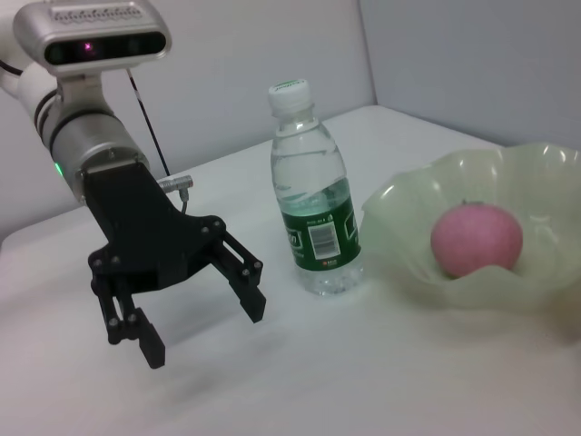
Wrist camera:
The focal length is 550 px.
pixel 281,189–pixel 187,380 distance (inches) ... 6
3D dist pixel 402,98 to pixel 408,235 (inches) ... 16
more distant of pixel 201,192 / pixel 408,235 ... pixel 201,192
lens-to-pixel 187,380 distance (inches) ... 16
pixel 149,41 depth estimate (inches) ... 13
